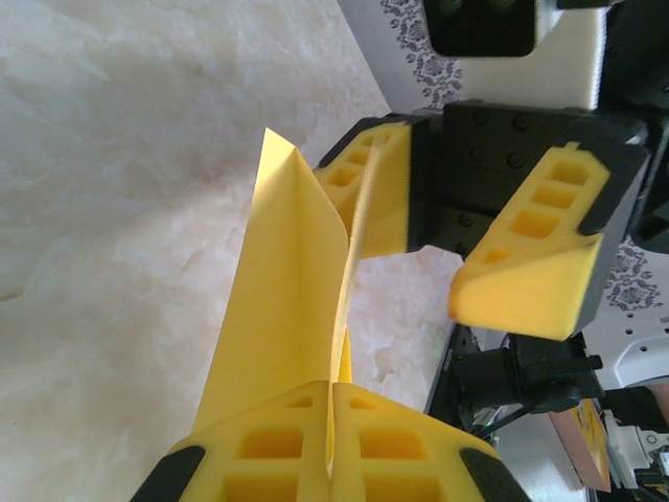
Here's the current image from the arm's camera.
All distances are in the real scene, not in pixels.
The distance of the spot at (x=322, y=406) from the spot at (x=492, y=289) is about 2 inches.
Comparing the spot at (x=349, y=162) and the spot at (x=581, y=176), the smaller distance from the camera belongs to the spot at (x=581, y=176).
Of the spot at (x=188, y=271) and the spot at (x=492, y=289), the camera is closer to the spot at (x=492, y=289).
Weighing the spot at (x=322, y=406) against the spot at (x=478, y=379) for camera distance, the nearer is the spot at (x=322, y=406).
Measured in 3D, the distance from the spot at (x=188, y=271) to the spot at (x=349, y=162) is 5 inches.
Measured from the camera, the spot at (x=425, y=425) is 3 inches away.
The spot at (x=581, y=176) and the spot at (x=425, y=425) sit about 4 inches from each other.
